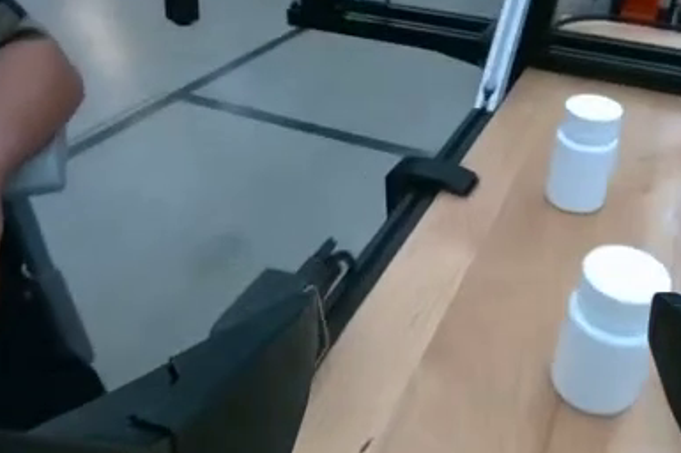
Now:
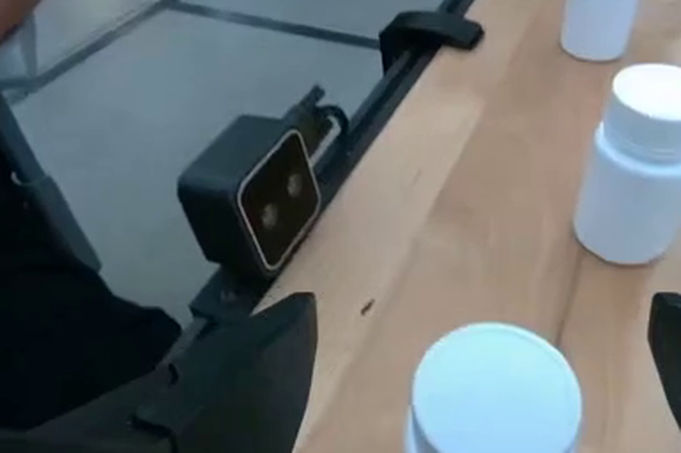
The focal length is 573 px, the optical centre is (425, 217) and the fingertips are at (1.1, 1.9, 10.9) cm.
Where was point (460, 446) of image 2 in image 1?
out of view
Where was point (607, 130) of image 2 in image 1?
[579, 301]
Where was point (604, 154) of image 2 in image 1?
[576, 322]
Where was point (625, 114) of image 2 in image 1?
[592, 292]
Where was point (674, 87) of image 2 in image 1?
[634, 269]
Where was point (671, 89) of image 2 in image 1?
[630, 271]
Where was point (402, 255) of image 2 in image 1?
[398, 395]
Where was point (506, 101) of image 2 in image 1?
[496, 248]
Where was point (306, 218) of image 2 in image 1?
[316, 356]
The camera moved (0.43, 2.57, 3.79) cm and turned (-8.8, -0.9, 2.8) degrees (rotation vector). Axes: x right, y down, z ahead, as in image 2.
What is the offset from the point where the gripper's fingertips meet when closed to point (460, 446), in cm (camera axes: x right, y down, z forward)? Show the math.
Match in image 1: out of view, so can't triangulate
Estimated depth ≈ 10.9 cm
Right of the camera = (x − centre x) × depth / focal length = (460 − 425) × 10.9 / 573 = 0.7 cm
Down from the camera = (y − centre y) × depth / focal length = (446 − 217) × 10.9 / 573 = 4.4 cm
Offset = (right, down, depth) − fingertips = (0.7, 4.4, 10.9) − (1.1, 1.9, 10.9) = (-0.4, 2.5, 0.0) cm
Between the fingers? no
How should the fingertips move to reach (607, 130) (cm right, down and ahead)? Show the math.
Match in image 1: (579, 301)
Lens distortion: small
Without the rotation = (579, 301) rotated by (8.8, 0.9, -2.8) degrees = (589, 205)
Shift in y = 205 − 130 = 75 px
Pixels from centre = 205 − 217 = -12 px
Depth = (focal length × move down − pixels from centre × move ahead) / shift = (573 × 2.57 − (-12) × 3.79) / 75 = (1472.61 − (-45.48)) / 75 = 1518.09 / 75 = 20.2 cm
Right of the camera = (x − centre x) × depth / focal length = (607 − 425) × 20.2 / 573 = 6.4 cm
Down from the camera = (y − centre y) × depth / focal length = (130 − 217) × 20.2 / 573 = -3.1 cm
Offset = (right, down, depth) − fingertips = (6.4, -3.1, 20.2) − (1.1, 1.9, 10.9) = (5.3, -5.0, 9.3) cm
Between the fingers? no
